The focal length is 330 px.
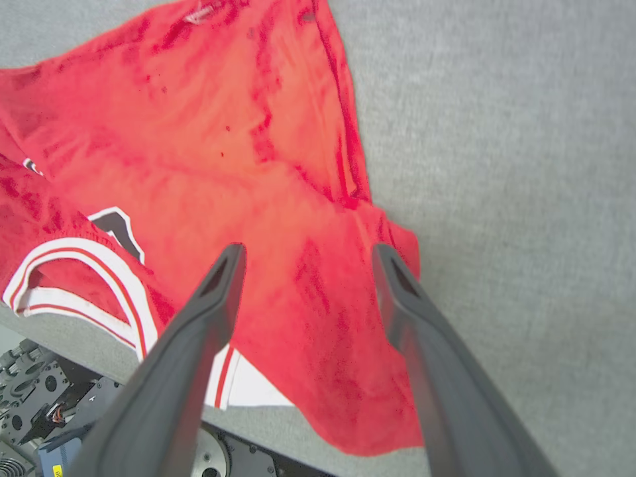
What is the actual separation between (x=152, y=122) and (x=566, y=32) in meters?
0.256

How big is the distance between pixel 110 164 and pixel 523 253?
9.76 inches

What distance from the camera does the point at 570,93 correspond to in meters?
0.173

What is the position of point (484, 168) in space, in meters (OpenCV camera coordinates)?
(0.090, -0.038, 0.178)

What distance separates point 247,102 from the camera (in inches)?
7.91

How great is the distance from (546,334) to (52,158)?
31.8 cm

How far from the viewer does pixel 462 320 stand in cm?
17.9

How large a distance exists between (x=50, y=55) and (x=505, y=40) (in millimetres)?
332

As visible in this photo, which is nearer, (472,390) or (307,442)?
(472,390)

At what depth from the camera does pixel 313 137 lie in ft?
0.637

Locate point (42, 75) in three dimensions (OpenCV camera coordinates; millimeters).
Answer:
(-207, -122, 225)

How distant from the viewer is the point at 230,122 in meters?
0.202

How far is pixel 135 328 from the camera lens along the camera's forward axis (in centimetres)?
21.6

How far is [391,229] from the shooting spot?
0.178 m

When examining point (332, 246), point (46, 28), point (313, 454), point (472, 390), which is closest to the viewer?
point (472, 390)

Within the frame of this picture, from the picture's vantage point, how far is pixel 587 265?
0.168 metres

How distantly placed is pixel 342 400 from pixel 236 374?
0.066m

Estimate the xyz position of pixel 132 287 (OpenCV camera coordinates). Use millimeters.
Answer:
(-127, 34, 214)

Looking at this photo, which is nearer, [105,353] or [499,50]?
[499,50]

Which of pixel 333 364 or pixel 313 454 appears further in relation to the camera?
pixel 313 454

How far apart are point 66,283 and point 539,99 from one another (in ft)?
1.085

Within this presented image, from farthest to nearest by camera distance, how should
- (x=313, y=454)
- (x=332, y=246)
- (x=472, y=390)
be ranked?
(x=313, y=454), (x=332, y=246), (x=472, y=390)

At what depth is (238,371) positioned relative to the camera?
0.627 ft
